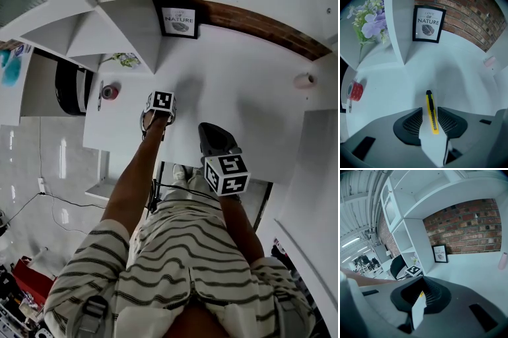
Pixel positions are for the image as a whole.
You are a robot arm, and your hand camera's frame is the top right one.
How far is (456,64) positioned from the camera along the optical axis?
0.562 ft

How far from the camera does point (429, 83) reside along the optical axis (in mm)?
132

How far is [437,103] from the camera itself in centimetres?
11.0

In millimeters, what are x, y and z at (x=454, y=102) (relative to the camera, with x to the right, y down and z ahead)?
(79, 49, 111)

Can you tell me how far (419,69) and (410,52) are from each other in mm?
97

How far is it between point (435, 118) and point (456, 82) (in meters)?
0.120

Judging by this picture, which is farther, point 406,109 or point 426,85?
point 426,85

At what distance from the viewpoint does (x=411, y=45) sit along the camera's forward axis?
0.207m

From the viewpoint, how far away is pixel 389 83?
127mm

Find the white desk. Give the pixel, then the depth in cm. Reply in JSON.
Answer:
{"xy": [465, 78], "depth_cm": 14.4}

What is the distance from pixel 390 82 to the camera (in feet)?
0.423

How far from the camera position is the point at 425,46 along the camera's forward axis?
211 mm

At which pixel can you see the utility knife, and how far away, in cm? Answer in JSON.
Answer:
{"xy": [429, 100], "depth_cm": 10.5}

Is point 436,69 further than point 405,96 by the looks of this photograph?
Yes

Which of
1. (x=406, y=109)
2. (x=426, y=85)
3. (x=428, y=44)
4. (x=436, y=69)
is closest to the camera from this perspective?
(x=406, y=109)

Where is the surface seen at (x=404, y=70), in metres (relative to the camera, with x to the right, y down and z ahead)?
(-0.061, -0.040, 0.145)

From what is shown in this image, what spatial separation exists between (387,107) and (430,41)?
0.359m

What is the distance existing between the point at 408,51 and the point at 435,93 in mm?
198

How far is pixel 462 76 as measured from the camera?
14.8 centimetres
